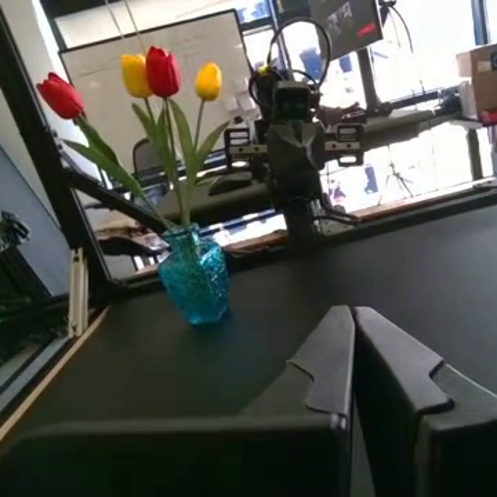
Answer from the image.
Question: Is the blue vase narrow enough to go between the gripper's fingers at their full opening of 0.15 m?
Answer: yep

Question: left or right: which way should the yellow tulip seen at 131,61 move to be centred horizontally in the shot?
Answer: right

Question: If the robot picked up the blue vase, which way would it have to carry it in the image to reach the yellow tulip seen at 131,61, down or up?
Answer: up

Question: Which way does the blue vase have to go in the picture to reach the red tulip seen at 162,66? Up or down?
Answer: up

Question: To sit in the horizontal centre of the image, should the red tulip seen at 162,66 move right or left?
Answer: right

